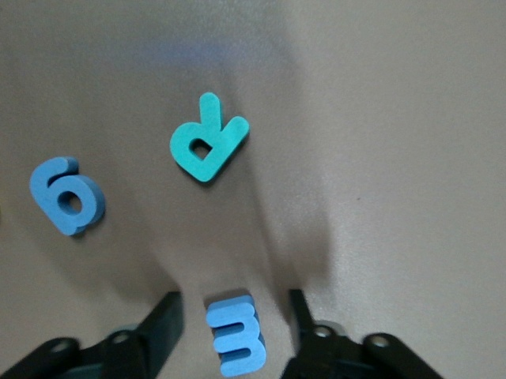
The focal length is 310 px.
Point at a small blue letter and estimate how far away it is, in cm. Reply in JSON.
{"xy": [235, 333], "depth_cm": 14.7}
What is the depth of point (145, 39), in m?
0.135
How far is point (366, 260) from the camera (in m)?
0.151
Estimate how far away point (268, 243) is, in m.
0.148
